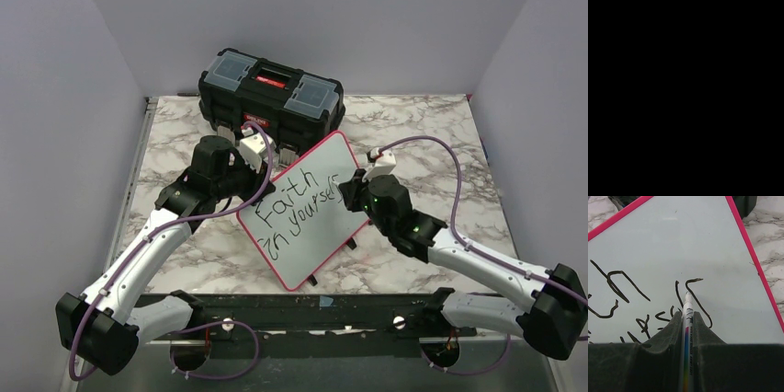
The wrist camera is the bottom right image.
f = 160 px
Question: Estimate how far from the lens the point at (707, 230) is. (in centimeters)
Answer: Roughly 16 cm from the viewpoint.

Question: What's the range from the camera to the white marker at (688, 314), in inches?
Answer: 6 in.

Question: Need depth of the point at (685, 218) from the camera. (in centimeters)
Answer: It's roughly 16 cm from the lens.

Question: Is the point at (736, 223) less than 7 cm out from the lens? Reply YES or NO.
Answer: NO

